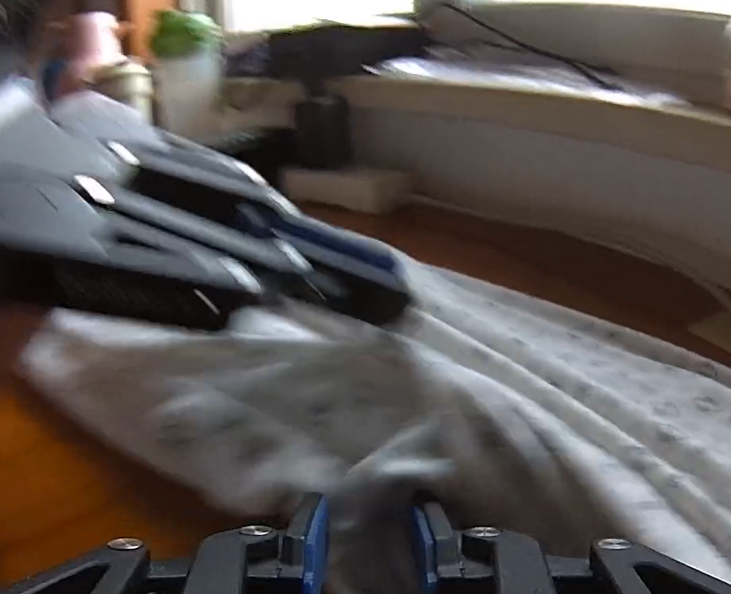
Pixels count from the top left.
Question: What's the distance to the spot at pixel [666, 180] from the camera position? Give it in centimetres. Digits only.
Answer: 36.8

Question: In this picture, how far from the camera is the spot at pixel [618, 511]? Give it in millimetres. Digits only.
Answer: 130

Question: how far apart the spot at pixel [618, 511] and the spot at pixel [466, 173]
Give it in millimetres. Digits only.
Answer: 405

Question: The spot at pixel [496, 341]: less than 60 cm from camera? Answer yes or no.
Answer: Yes

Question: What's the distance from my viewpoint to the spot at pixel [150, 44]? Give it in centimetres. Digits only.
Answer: 69.0

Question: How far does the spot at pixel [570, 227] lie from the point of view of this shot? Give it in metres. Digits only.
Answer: 0.441

